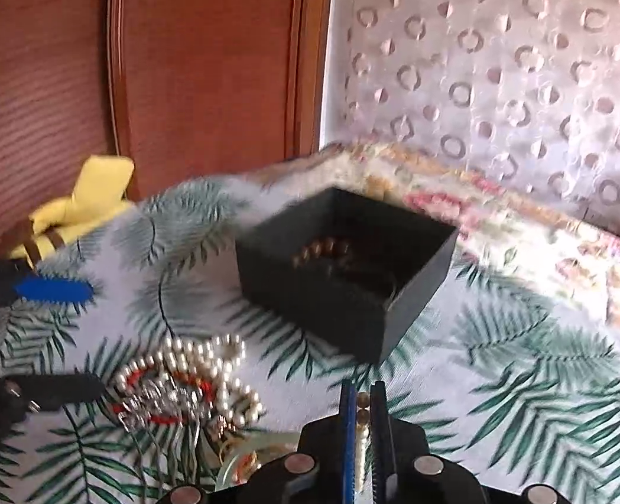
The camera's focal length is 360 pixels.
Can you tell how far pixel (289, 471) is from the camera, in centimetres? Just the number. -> 7.2
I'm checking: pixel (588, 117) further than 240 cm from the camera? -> No
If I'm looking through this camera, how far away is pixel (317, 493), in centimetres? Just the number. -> 6.9
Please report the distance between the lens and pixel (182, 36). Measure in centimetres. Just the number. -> 87.5
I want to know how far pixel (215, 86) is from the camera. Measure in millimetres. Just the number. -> 1051
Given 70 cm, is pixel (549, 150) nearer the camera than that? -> No
